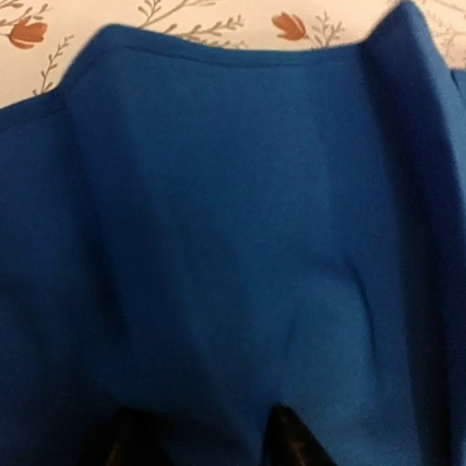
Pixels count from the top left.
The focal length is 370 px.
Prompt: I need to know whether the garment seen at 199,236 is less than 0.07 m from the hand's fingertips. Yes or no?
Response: Yes.

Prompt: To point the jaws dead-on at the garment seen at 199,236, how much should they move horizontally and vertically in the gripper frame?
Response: Left by 0.002 m / up by 0.042 m.

